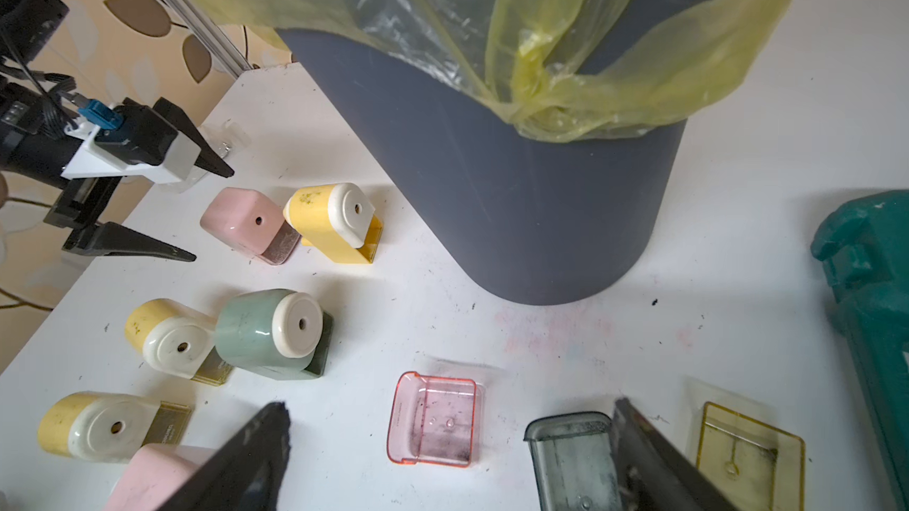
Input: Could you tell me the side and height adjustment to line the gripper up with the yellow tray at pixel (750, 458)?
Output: 175 millimetres right; 117 millimetres down.
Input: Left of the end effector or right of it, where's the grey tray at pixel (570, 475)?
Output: Right.
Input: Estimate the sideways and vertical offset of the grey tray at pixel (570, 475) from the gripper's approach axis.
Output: 78 millimetres right; 151 millimetres down.
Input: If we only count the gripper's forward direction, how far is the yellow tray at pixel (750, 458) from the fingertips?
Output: 67 millimetres.
